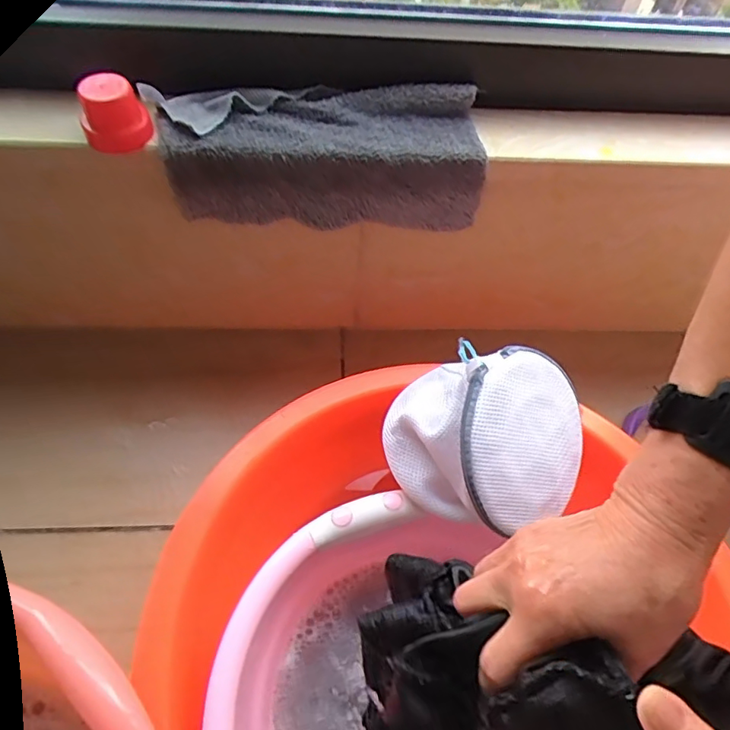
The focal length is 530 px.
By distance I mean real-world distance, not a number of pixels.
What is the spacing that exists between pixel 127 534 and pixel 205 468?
0.11 m

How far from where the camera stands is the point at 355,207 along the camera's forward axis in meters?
0.56

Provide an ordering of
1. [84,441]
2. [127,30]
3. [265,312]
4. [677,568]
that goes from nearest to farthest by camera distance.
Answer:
1. [677,568]
2. [127,30]
3. [84,441]
4. [265,312]

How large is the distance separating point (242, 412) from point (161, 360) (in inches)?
5.59

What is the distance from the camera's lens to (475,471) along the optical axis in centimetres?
43.2

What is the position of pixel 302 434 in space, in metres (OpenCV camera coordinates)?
(-0.065, 0.072, 0.546)

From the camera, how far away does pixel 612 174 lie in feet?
1.83

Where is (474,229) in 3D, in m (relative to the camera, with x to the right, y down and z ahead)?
(0.126, -0.157, 0.611)

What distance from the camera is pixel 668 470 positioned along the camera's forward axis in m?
0.26

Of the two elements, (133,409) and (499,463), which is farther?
(133,409)

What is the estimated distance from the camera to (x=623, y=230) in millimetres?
631

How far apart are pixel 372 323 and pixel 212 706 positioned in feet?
1.64

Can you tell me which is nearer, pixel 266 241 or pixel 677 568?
pixel 677 568

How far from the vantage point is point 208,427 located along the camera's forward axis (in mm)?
695

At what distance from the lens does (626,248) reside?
65.4 cm

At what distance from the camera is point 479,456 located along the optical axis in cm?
43.3

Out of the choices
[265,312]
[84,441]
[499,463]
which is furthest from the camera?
[265,312]

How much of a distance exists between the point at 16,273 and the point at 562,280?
70.7 cm

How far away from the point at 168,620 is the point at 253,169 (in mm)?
418

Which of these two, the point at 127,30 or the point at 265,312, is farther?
the point at 265,312

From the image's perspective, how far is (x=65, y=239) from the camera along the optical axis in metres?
0.62

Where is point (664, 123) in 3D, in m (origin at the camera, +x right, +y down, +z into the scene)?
(0.318, -0.256, 0.561)

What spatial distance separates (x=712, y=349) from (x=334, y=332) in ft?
1.83
